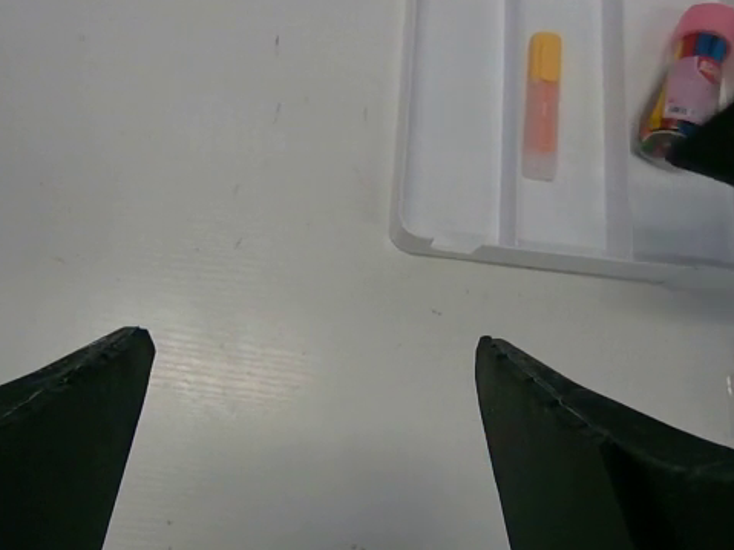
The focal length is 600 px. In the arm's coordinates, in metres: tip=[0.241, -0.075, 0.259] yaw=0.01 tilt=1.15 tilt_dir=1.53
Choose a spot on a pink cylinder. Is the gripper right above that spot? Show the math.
Pink cylinder: pixel (687, 85)
Spot straight below the gripper: (280, 406)
Gap right in the image ≈ 0.278 m
Gap up in the image ≈ 0.221 m
Image right, in the arm's axes = (cos(yaw), sin(yaw)) = (cos(0.01), sin(0.01)) = (1.000, 0.010)
Image up, in the arm's axes = (-sin(yaw), cos(yaw)) = (-0.010, 1.000)
Move = gap right * image right + gap up * image up = 0.278 * (1.000, 0.010) + 0.221 * (-0.010, 1.000) = (0.276, 0.224) m
Target = tip + move = (0.241, -0.075) + (0.276, 0.224) = (0.517, 0.149) m
Distance to move = sqrt(0.276^2 + 0.224^2) = 0.355 m
Lined up (within 0.02 m)? 0.355 >= 0.02, so no
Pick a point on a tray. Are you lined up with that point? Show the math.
Tray: pixel (458, 91)
Spot straight below the gripper: (280, 406)
Gap right in the image ≈ 0.126 m
Gap up in the image ≈ 0.233 m
Image right, in the arm's axes = (cos(yaw), sin(yaw)) = (cos(0.01), sin(0.01)) = (1.000, 0.010)
Image up, in the arm's axes = (-sin(yaw), cos(yaw)) = (-0.010, 1.000)
Move = gap right * image right + gap up * image up = 0.126 * (1.000, 0.010) + 0.233 * (-0.010, 1.000) = (0.124, 0.234) m
Target = tip + move = (0.241, -0.075) + (0.124, 0.234) = (0.365, 0.159) m
Distance to move = sqrt(0.124^2 + 0.234^2) = 0.265 m
Lined up (within 0.02 m)? 0.265 >= 0.02, so no
